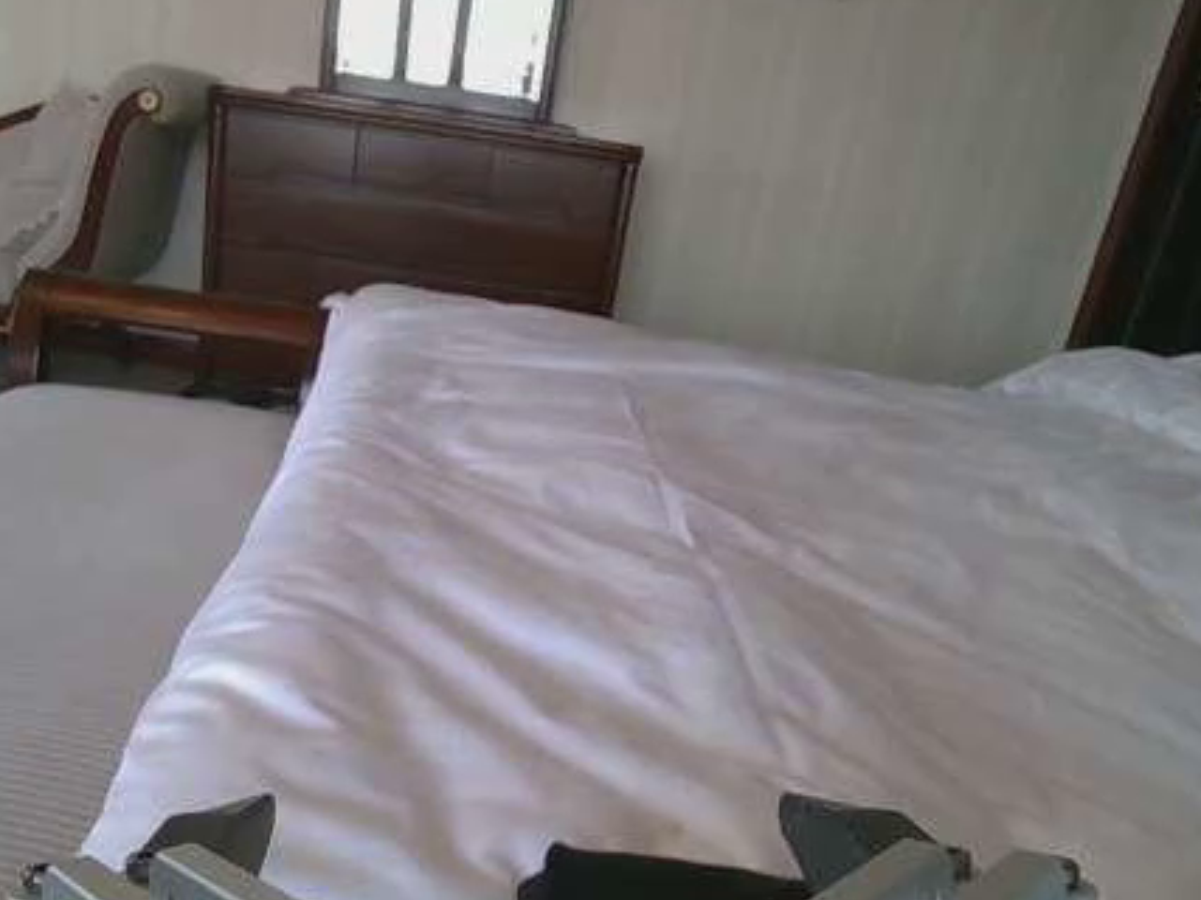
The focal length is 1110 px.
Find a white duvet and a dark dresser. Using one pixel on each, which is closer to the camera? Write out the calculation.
White duvet: pixel (592, 583), depth ≈ 70.1 cm
Dark dresser: pixel (336, 195), depth ≈ 296.5 cm
Depths: 70.1 < 296.5
Answer: white duvet
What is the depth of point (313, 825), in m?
0.43
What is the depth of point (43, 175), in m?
2.91
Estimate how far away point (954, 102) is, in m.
3.33
